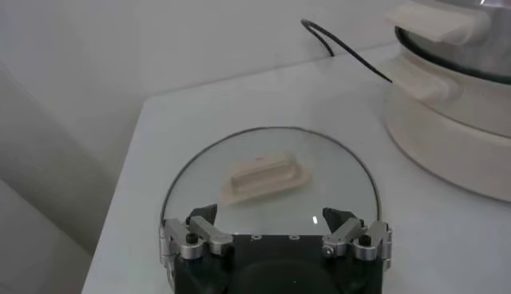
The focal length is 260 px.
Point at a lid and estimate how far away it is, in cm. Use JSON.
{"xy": [291, 172], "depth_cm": 31.8}
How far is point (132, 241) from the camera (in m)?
0.329
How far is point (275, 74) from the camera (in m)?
0.589
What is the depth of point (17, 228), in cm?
49.6
